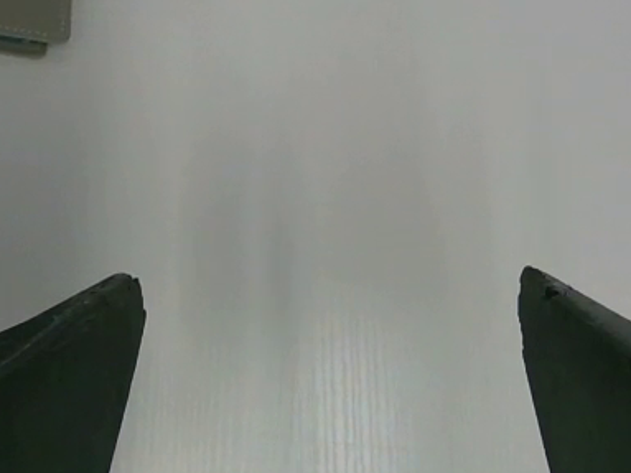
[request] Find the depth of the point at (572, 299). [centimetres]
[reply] 12.1 centimetres
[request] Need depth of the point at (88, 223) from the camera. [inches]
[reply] 11.4 inches
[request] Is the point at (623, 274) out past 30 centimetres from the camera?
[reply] yes
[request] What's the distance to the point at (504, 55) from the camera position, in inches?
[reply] 15.2 inches
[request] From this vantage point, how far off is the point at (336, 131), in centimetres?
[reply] 33.9 centimetres
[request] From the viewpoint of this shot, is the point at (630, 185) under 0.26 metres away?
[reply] no
